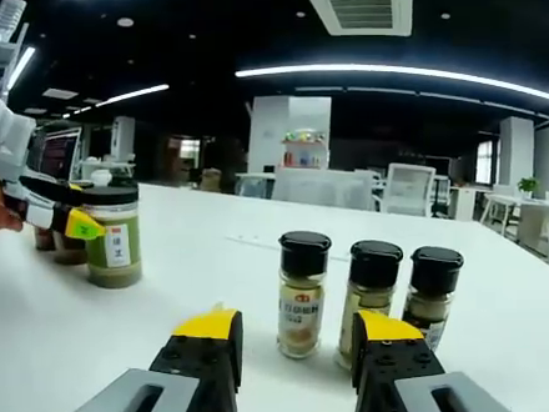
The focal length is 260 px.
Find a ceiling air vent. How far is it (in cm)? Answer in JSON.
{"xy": [378, 8], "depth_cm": 197.1}
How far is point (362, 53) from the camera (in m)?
3.20
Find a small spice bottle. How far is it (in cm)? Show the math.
Location: (306, 250)
Edge pixels: (279, 294), (323, 295)
Span in pixels = √((323 − 279)² + (295 − 294)²) = 44 px
Physical span ≈ 3.5 cm
Depth = focal length × physical span ÷ span in pixels = 260 × 3.5 ÷ 44 = 20.7 cm
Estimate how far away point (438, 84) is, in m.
4.01
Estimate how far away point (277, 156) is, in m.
5.34
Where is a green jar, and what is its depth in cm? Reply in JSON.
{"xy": [114, 254], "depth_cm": 26.4}
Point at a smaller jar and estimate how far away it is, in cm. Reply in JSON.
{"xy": [374, 257], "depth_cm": 17.4}
